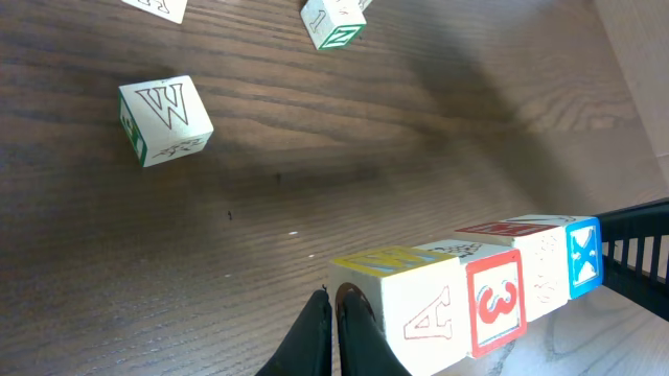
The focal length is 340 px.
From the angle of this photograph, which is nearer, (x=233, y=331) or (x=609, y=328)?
(x=233, y=331)

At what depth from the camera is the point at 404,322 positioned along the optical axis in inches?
3.22

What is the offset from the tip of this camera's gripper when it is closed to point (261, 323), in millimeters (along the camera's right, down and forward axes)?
(-39, 37, 84)

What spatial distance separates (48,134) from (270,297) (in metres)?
0.129

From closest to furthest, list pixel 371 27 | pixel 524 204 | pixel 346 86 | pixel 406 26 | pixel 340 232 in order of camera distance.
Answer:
pixel 340 232
pixel 346 86
pixel 371 27
pixel 406 26
pixel 524 204

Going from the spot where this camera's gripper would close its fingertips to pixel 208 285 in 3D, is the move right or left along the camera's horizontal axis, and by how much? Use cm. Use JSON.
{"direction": "left", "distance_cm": 6.3}

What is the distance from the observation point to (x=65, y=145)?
15.1cm

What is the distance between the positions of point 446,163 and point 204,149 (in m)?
0.202

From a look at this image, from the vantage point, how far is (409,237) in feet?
0.823

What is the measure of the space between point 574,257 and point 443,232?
0.141 meters

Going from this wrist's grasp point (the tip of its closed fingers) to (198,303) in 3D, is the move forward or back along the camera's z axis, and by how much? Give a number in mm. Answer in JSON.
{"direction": "forward", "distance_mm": 70}

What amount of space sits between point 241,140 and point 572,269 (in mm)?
172

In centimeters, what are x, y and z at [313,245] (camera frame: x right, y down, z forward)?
(-1.5, 3.5, 20.7)

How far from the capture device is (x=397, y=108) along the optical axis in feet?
0.915

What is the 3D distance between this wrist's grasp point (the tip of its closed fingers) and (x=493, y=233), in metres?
0.071

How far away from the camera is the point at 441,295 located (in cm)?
8.9

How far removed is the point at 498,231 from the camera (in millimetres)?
129

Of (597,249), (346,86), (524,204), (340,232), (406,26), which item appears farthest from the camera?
(524,204)

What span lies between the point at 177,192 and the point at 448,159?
0.729 ft

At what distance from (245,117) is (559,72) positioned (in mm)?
495

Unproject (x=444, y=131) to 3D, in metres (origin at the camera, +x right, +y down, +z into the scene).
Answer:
(0.097, -0.052, 0.305)

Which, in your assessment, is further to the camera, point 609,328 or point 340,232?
point 609,328

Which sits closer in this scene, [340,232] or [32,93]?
[32,93]

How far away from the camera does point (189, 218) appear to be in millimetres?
172

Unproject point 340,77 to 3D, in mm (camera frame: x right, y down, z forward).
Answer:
(2, -82, 252)

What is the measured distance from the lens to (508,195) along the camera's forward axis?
1.110ft

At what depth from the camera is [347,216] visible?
22.5 cm
